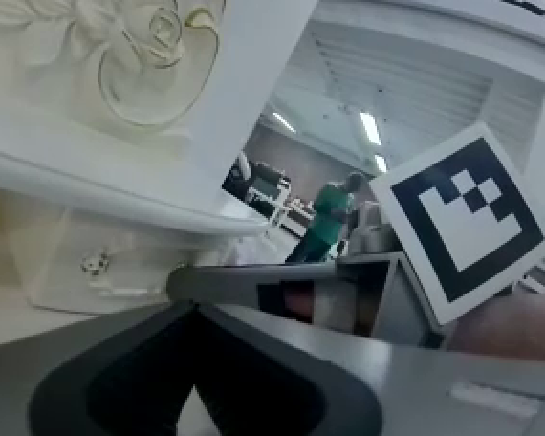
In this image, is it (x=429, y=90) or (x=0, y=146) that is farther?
(x=429, y=90)

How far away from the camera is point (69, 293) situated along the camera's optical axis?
0.14 metres

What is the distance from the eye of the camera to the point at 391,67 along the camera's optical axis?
9.688ft

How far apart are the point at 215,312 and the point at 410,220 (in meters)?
0.08

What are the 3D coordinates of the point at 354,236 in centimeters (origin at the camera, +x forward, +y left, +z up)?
(15.9, -4.4, -1.0)

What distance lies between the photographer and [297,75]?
3.90 m

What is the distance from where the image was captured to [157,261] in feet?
0.56

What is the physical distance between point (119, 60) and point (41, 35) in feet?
0.21

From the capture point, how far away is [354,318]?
138 mm

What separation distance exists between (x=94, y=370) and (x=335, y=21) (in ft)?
9.83

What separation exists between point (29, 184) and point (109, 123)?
0.16 m

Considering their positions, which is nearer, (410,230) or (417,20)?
(410,230)

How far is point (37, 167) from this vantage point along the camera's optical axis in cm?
7.9

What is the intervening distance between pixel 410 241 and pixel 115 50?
225 millimetres

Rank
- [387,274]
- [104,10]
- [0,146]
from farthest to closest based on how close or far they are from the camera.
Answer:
[104,10]
[387,274]
[0,146]

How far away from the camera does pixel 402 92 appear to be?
3.36m

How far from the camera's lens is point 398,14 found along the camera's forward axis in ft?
7.00

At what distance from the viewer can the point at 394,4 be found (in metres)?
2.14

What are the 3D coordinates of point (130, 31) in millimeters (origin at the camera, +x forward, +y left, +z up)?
(168, 101, 139)

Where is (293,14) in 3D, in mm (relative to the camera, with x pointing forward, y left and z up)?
(387, -48, 311)

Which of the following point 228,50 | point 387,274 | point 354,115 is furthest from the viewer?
point 354,115

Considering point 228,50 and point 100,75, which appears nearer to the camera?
point 100,75

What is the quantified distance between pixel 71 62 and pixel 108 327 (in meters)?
0.19
